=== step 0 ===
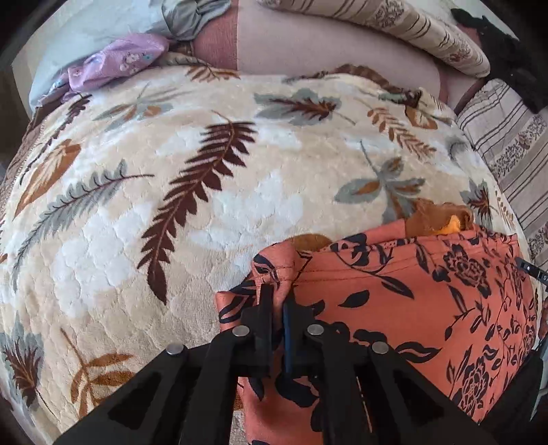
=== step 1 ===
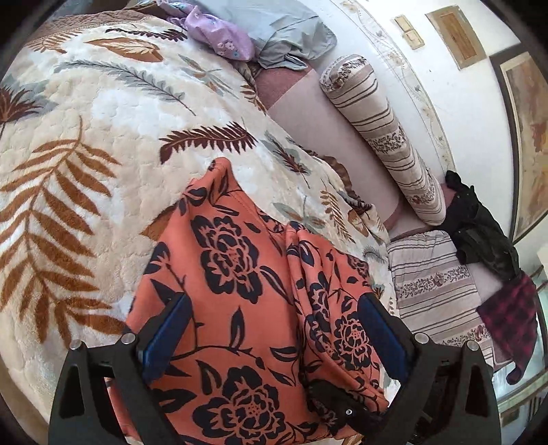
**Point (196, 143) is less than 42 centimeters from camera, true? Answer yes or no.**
yes

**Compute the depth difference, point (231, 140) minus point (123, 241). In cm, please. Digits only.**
18.1

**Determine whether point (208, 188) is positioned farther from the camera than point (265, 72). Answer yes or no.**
no

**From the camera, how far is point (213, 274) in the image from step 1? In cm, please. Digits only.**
14.5

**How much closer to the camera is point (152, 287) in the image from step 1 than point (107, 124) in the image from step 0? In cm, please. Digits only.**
10.9

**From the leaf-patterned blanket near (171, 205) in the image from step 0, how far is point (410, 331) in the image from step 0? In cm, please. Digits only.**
22.0

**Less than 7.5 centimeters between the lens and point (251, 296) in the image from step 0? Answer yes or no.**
no

